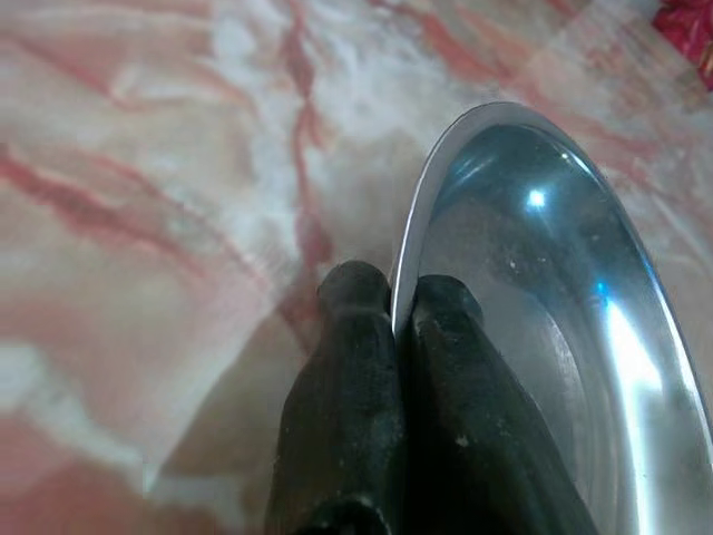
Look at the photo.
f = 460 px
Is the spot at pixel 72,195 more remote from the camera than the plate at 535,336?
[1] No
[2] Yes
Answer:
1
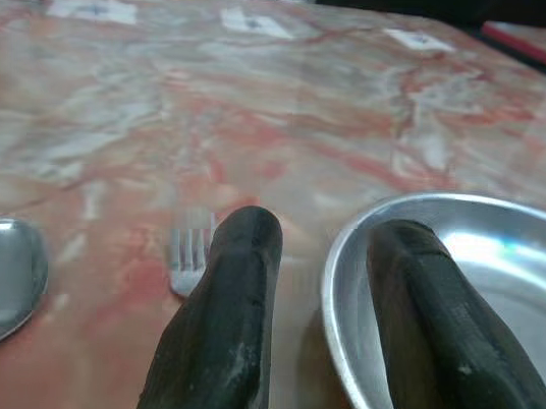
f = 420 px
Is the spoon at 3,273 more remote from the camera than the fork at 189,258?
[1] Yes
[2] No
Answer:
2
